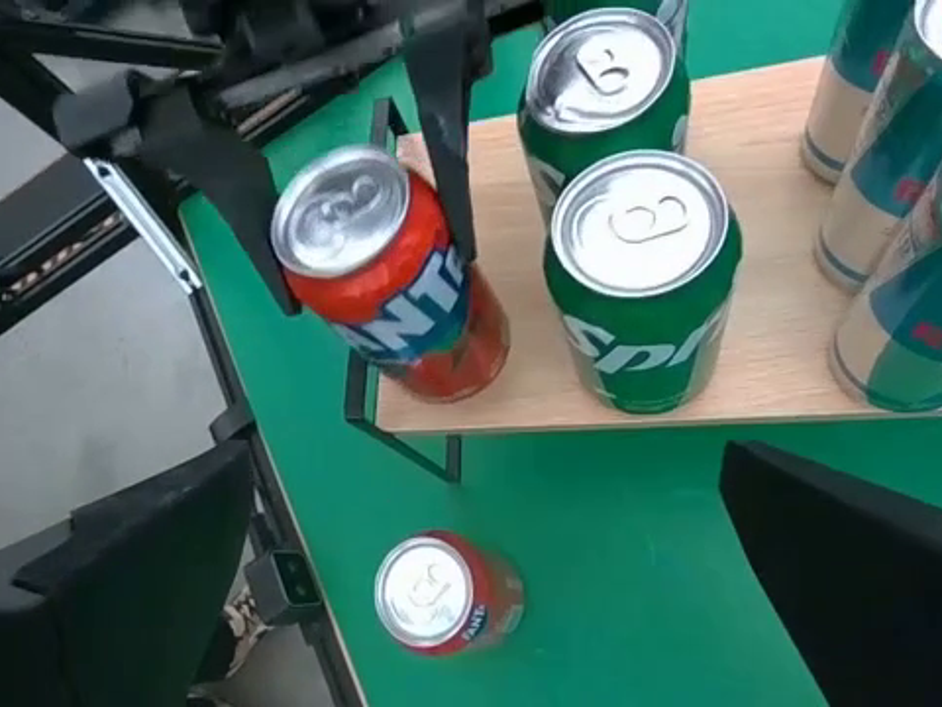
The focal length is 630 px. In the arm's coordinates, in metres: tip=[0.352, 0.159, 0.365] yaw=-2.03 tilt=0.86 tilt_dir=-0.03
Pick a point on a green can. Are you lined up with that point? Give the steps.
Green can: at (642, 254)
Spot straight below the gripper: (679, 581)
Error right in the image ≈ 0.025 m, after correcting for the viewing angle (in raw pixels, the point is left of the landing spot)
Error up in the image ≈ 0.084 m
Image right, in the arm's axes = (cos(yaw), sin(yaw)) = (cos(-2.03), sin(-2.03)) = (-0.443, -0.896)
Image up, in the arm's axes = (-sin(yaw), cos(yaw)) = (0.896, -0.443)
Move = error right × image right + error up × image up = 0.025 × (-0.443, -0.896) + 0.084 × (0.896, -0.443) = (0.064, -0.060) m
New position = tip + move = (0.352, 0.159) + (0.064, -0.060) = (0.416, 0.099) m
Distance to move = √(0.064² + (-0.060)²) = 0.088 m
Lined up (within 0.02 m)? 0.088 ≥ 0.02, so no
